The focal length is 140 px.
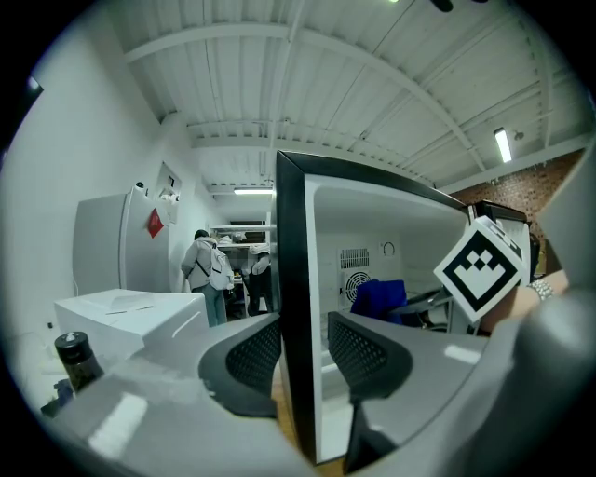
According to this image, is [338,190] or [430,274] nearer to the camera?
[338,190]

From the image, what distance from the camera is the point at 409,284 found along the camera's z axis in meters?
0.353

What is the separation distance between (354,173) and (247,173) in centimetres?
322.9

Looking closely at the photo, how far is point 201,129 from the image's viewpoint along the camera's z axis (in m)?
1.443

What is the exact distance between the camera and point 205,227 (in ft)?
8.829

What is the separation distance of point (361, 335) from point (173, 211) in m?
2.171

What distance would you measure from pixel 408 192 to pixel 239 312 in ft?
10.499

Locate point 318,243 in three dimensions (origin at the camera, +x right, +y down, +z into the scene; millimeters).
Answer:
(35, 4, 323)

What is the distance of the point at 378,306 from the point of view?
177 millimetres

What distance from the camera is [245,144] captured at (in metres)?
1.798

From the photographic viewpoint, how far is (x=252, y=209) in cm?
360.6

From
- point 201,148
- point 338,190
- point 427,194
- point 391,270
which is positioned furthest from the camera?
point 201,148

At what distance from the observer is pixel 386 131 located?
5.437ft

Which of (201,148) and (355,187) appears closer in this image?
(355,187)

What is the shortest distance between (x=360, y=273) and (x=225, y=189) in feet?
12.125

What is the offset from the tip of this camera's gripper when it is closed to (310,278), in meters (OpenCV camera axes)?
(-0.003, -0.028, -0.012)

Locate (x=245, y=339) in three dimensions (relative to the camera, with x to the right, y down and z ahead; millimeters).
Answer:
(-30, 50, 60)

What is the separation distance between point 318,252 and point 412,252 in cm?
27.9

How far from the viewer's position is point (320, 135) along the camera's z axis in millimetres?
1875

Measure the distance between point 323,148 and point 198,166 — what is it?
2232 mm

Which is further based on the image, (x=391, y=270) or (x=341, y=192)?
(x=391, y=270)

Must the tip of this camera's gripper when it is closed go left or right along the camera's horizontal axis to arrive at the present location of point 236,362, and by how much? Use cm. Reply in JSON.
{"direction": "left", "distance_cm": 4.0}

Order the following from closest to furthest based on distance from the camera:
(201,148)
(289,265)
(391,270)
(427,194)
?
(289,265) < (427,194) < (391,270) < (201,148)

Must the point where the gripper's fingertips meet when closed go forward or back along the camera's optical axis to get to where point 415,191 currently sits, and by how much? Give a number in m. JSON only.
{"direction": "forward", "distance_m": 0.031}

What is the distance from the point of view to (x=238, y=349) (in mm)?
55

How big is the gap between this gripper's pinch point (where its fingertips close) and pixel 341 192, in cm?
10.2

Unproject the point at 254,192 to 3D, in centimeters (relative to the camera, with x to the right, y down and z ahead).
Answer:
(-103.3, -104.6, 277.9)
